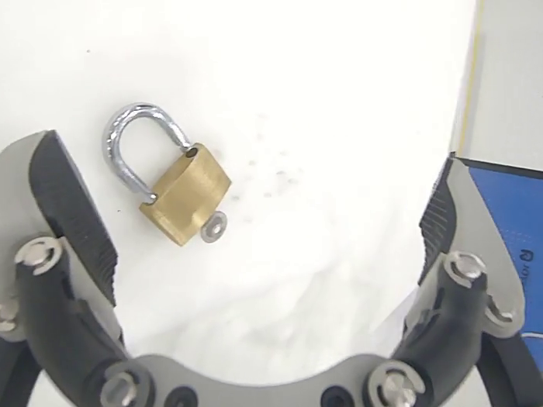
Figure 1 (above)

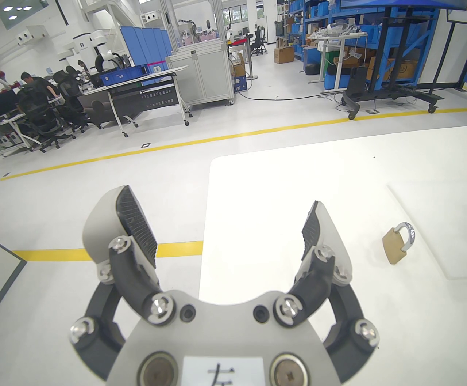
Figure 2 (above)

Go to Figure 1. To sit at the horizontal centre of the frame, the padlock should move right.
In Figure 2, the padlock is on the right.
